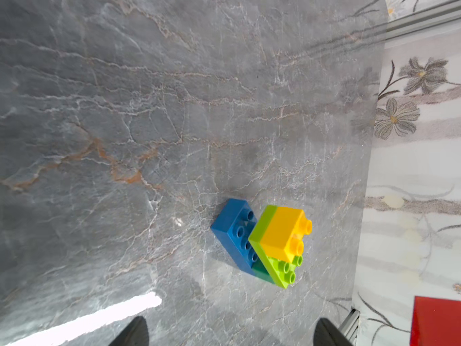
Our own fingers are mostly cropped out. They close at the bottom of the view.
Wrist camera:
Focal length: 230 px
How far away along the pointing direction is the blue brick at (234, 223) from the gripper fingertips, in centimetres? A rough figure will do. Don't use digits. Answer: Nine centimetres.
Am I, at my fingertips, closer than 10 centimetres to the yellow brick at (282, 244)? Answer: Yes.
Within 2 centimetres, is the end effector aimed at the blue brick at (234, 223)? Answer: Yes.
